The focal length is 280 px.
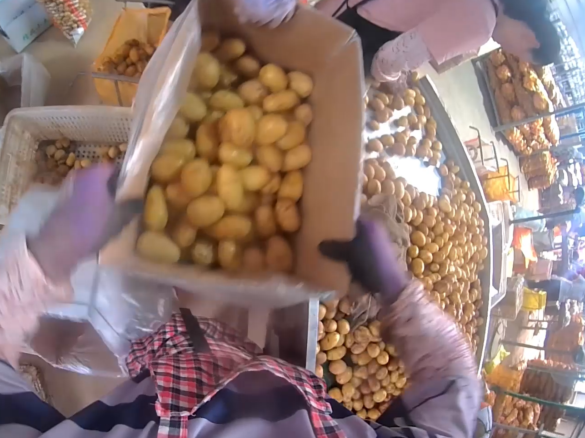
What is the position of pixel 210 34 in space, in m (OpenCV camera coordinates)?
(-0.125, -0.308, 0.374)

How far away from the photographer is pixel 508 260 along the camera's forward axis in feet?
7.421

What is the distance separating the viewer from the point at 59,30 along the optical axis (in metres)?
0.843

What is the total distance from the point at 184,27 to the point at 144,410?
416 mm

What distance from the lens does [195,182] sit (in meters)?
0.349

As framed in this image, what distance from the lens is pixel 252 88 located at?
428 millimetres

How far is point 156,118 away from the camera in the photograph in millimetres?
242

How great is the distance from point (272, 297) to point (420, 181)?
0.801m

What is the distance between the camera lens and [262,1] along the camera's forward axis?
0.909 ft

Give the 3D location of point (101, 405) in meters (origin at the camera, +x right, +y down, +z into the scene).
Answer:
(-0.174, 0.181, 0.174)

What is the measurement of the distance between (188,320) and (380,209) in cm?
51.5

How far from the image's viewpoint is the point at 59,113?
0.568 meters

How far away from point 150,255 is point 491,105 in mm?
3665

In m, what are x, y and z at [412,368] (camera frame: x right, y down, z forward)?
(0.173, 0.203, 0.322)

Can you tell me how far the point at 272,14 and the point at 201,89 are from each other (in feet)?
0.532

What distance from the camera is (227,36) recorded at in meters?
0.387

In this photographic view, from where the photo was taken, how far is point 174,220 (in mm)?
384
